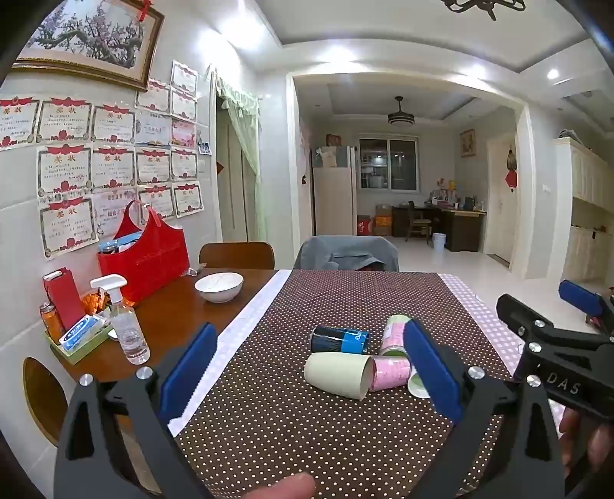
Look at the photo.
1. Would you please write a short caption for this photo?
Robot gripper facing tipped-over cups on a table
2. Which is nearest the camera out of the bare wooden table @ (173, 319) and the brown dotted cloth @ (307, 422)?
brown dotted cloth
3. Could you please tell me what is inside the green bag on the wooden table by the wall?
The bag there is red, not green.
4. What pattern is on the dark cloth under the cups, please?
Small pale polka dots
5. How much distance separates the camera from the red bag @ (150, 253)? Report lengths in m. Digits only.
0.763
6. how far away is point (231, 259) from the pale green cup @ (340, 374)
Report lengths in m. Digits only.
0.952
